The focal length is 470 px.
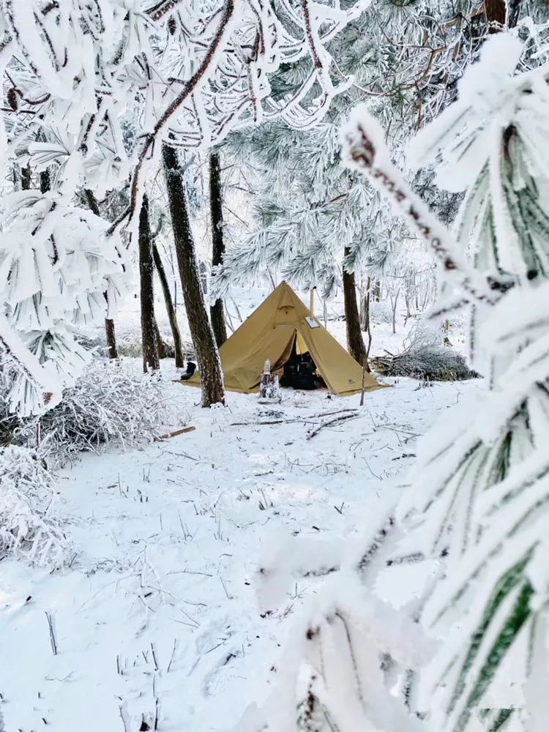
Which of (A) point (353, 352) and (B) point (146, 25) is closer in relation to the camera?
(B) point (146, 25)

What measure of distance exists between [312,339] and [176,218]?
2742mm

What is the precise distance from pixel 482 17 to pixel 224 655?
4.32 meters

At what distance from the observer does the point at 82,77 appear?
3.62 ft

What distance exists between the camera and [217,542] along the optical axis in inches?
109

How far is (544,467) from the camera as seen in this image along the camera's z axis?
0.30 meters

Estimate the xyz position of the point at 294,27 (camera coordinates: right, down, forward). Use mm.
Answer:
(209, -3512, 4828)

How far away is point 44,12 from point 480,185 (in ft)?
3.52

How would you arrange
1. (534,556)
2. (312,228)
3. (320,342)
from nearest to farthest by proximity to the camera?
(534,556), (312,228), (320,342)

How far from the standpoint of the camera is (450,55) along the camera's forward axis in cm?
324

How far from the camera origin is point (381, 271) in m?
7.58

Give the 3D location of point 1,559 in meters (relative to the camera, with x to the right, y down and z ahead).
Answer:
(-1.53, 1.08, 2.60)

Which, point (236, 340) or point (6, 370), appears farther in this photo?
point (236, 340)

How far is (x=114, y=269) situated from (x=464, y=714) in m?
1.16

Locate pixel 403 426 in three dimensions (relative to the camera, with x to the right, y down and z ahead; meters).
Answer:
(1.37, 0.64, 4.95)

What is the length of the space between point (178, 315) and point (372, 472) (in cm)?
1736

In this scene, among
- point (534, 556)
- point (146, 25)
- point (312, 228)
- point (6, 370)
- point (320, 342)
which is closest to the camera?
point (534, 556)

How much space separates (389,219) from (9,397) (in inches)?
223

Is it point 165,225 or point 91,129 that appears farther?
point 165,225

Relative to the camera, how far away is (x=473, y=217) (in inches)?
17.0

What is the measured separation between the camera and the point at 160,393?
5.45 metres

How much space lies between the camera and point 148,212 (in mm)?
9016

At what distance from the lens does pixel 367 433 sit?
4.81 metres
